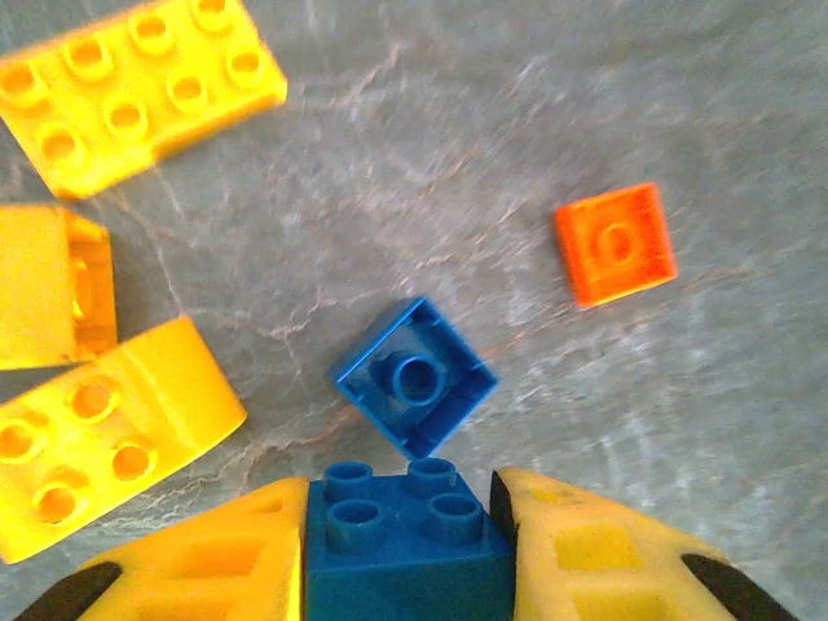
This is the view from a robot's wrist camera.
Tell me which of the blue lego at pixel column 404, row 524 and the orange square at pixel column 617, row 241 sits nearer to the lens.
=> blue lego
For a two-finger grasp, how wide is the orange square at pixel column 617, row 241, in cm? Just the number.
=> 3.5
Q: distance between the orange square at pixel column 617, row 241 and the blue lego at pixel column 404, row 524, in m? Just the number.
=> 0.118
